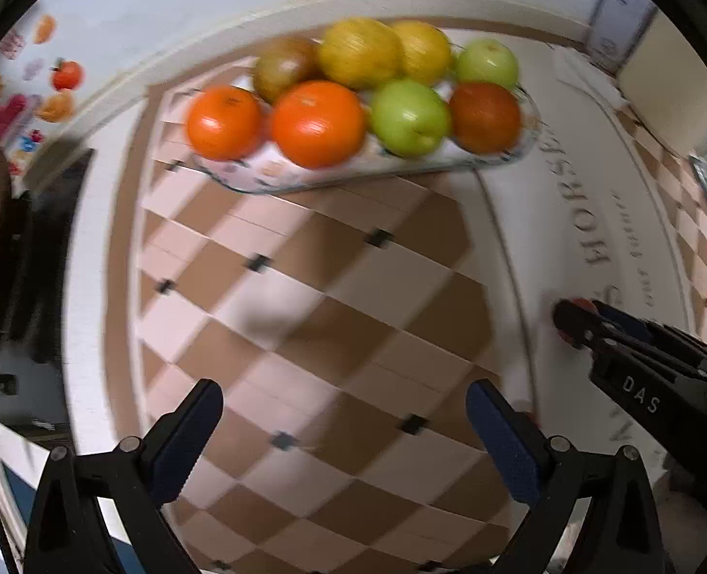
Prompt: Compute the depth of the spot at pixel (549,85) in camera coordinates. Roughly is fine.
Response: 218 millimeters

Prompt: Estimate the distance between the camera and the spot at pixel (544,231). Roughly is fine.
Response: 184 millimeters

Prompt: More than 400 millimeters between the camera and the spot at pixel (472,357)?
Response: no

